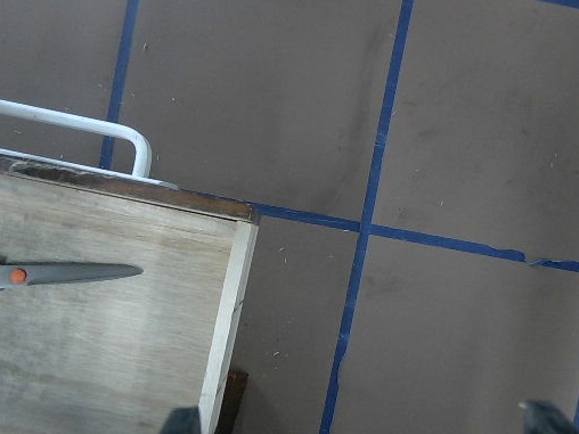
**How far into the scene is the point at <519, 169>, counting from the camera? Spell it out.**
forty-eight centimetres

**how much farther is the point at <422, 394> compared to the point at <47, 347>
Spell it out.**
twelve centimetres

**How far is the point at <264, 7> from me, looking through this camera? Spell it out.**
forty-eight centimetres

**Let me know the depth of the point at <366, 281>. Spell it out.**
forty-nine centimetres

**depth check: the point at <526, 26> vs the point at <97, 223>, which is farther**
the point at <526, 26>

